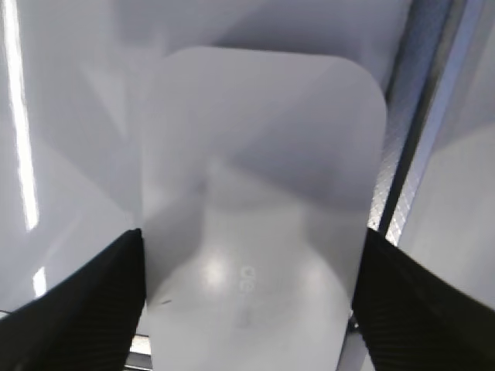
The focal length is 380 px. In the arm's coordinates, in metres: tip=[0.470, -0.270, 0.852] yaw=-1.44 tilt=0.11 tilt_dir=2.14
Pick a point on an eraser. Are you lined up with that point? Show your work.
Eraser: at (262, 193)
Going straight down, the gripper lands at: (245, 251)
Offset right in the picture: about 0.006 m
Offset up in the picture: about 0.027 m
Picture right, in the arm's axes = (cos(yaw), sin(yaw)) = (cos(-1.44), sin(-1.44)) = (0.130, -0.991)
Picture up, in the arm's axes = (-sin(yaw), cos(yaw)) = (0.991, 0.130)
Move = offset right * picture right + offset up * picture up = 0.006 * (0.130, -0.991) + 0.027 * (0.991, 0.130) = (0.028, -0.002) m
Target = tip + move = (0.470, -0.270) + (0.028, -0.002) = (0.498, -0.272) m
Distance to move = sqrt(0.028^2 + (-0.002)^2) = 0.028 m
Lined up (within 0.02 m)? 0.028 >= 0.02, so no
